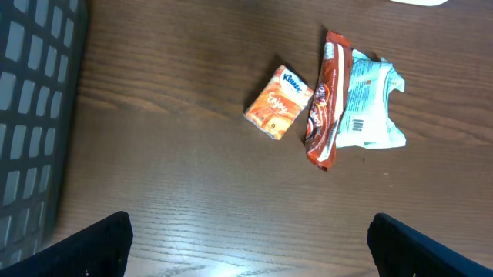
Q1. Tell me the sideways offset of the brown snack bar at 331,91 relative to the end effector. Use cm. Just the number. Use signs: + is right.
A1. 9.9

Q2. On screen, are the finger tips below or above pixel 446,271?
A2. Above.

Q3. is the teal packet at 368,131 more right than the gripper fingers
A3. Yes.

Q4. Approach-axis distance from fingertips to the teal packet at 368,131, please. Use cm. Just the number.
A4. 19.7

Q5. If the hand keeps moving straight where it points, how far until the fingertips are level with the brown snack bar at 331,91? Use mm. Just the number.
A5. 221

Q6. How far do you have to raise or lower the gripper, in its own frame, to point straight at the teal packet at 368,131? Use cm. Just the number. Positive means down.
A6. 4.9

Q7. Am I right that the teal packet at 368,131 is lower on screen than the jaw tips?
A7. No.

